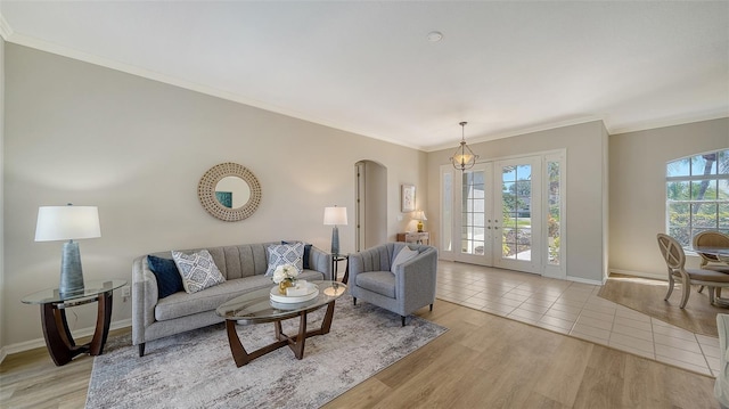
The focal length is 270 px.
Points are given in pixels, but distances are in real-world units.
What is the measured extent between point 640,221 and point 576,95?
322 centimetres

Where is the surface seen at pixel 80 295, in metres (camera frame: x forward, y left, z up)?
(2.28, 2.40, -0.77)

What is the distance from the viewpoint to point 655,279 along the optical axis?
489 cm

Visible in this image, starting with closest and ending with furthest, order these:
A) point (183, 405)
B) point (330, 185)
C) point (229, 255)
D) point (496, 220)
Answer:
point (183, 405) < point (229, 255) < point (330, 185) < point (496, 220)

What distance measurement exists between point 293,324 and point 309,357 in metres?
0.70

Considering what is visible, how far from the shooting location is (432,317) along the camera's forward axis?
328cm

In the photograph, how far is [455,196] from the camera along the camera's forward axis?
651 cm

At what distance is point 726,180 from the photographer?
4.38 m

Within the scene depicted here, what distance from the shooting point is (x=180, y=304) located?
99.4 inches

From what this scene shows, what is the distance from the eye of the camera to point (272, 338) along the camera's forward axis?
2707mm

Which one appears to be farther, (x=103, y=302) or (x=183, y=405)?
(x=103, y=302)

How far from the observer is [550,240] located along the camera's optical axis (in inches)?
200

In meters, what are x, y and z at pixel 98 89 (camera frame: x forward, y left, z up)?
(2.83, 2.79, 1.21)

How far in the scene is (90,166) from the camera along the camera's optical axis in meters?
2.79

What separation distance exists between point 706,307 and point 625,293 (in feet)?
2.50

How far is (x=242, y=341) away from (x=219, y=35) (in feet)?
9.49

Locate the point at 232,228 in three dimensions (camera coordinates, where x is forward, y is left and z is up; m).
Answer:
(3.69, 1.79, -0.33)

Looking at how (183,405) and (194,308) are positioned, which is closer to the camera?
(183,405)

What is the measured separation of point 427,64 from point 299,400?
10.6 feet

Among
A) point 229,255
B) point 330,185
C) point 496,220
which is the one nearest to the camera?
point 229,255

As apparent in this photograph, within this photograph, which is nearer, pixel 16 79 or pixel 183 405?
pixel 183 405

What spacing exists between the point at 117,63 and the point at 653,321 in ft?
21.7

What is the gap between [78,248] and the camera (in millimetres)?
2391
